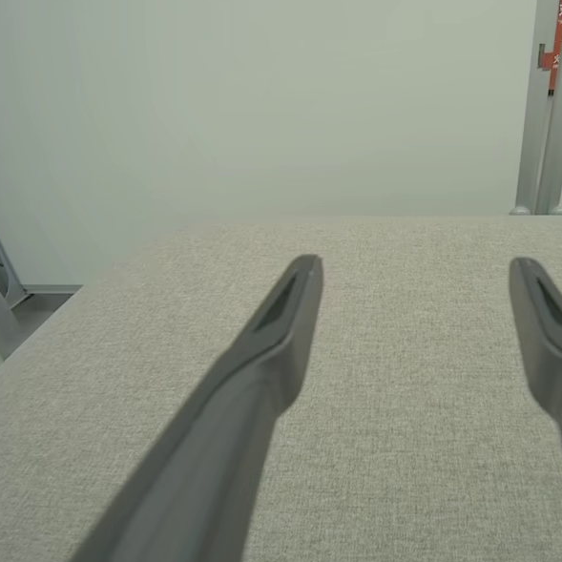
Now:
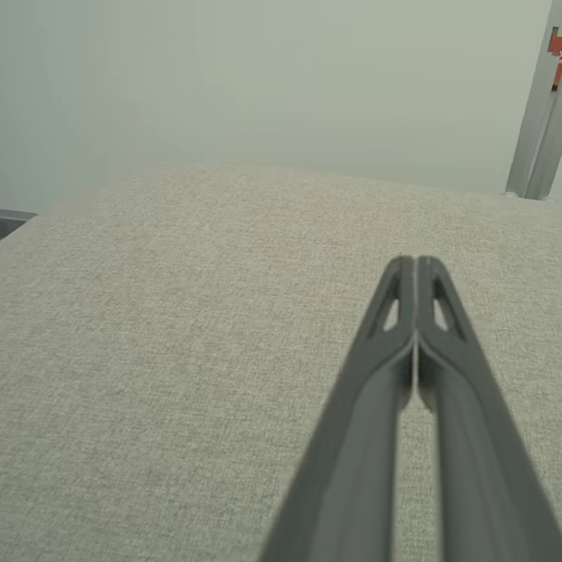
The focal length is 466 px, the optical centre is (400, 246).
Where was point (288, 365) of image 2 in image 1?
[322, 413]
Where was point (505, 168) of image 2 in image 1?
[511, 185]
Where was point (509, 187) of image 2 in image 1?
[518, 202]
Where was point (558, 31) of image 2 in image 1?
[545, 47]
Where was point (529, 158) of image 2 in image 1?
[534, 172]
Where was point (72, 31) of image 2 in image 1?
[87, 111]
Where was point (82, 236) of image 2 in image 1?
[119, 309]
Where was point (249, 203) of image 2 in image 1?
[269, 257]
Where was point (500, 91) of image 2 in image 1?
[496, 111]
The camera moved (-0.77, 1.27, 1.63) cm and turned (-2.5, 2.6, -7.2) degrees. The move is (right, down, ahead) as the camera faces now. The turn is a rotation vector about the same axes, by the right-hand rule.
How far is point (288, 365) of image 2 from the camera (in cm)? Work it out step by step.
Match in image 1: (322, 413)
Lens distortion: small
With the camera's turn undone = (322, 413) rotated by (2.5, -2.6, 7.2) degrees = (282, 380)
Disparity in y = 380 - 365 = 15 px
Pixels from centre = 380 - 246 = 134 px
Depth = (focal length * move down - pixels from centre * move ahead) / disparity = (466 * 1.27 - 134 * 1.63) / 15 = (591.82 - 218.42) / 15 = 373.4 / 15 = 24.9 cm
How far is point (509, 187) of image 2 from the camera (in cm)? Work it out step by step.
Match in image 1: (518, 202)
Lens distortion: small
With the camera's turn undone = (518, 202) rotated by (2.5, -2.6, 7.2) degrees = (502, 196)
Disparity in y = 196 - 187 = 9 px, too small to triangulate
Depth ~ 78.5 cm
